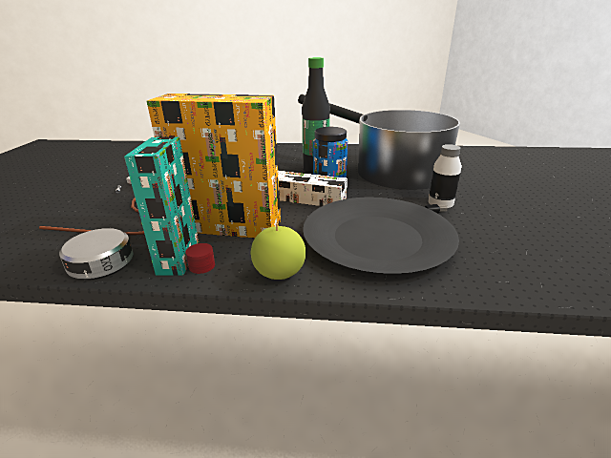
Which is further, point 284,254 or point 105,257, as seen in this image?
point 105,257

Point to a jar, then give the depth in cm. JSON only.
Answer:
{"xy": [330, 152], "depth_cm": 70.2}

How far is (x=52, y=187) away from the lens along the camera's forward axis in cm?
76.3

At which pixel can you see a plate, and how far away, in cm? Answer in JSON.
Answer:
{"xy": [381, 235], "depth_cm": 56.6}

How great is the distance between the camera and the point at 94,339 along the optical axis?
47.34 inches

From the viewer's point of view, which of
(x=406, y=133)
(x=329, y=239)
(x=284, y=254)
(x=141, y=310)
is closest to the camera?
(x=284, y=254)

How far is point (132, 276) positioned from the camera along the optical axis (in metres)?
0.49

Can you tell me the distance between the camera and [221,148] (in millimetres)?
507

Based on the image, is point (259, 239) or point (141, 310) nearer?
point (259, 239)

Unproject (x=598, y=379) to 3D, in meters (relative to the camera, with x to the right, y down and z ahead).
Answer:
(0.834, 0.428, 1.043)

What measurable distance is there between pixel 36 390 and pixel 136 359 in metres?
0.26

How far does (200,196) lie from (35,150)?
74.6 cm

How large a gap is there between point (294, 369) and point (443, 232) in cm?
71.6

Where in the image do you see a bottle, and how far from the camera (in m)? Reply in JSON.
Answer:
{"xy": [446, 176], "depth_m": 0.626}

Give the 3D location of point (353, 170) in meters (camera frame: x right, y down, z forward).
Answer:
(0.109, -0.133, 0.828)

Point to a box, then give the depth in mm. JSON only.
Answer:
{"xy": [163, 202], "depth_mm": 436}

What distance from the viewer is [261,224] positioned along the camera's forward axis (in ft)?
1.83

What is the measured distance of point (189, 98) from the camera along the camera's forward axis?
0.50m

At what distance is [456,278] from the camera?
1.561 feet

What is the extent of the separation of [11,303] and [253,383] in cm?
100.7

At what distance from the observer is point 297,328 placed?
123.1 centimetres
